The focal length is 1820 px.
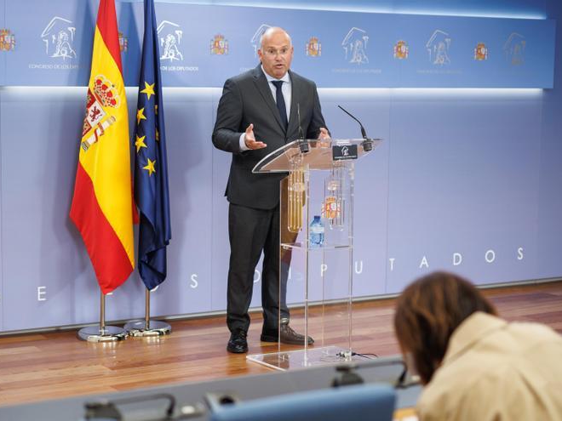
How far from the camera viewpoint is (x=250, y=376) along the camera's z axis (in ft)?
17.1

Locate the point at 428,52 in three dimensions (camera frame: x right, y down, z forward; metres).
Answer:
(1.16, -1.24, 14.29)

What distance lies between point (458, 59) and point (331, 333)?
16.0ft

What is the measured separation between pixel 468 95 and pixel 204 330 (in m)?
3.72

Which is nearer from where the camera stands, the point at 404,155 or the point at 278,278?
the point at 278,278

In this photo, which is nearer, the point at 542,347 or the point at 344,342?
the point at 542,347

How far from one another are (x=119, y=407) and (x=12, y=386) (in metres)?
5.19

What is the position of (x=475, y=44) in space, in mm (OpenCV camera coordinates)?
(1571, -1341, 14713)

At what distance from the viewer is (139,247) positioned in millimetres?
11998

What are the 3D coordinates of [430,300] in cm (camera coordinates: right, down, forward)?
(34, 21, 416)

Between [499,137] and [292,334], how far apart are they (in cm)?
501

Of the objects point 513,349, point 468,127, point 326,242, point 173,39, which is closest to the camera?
point 513,349

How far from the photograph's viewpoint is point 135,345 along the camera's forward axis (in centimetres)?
1142

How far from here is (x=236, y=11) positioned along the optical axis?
1265 cm

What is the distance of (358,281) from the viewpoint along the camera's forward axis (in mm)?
14068

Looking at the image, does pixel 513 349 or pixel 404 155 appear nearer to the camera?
pixel 513 349

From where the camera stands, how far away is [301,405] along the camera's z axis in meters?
3.80

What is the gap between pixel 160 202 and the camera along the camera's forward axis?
1191 centimetres

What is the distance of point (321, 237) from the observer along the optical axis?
9.90m

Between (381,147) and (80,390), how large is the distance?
5.11 metres

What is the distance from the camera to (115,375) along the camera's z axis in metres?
10.1

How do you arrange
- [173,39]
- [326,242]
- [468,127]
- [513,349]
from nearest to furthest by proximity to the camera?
[513,349] → [326,242] → [173,39] → [468,127]

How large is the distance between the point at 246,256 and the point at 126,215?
1.10 m
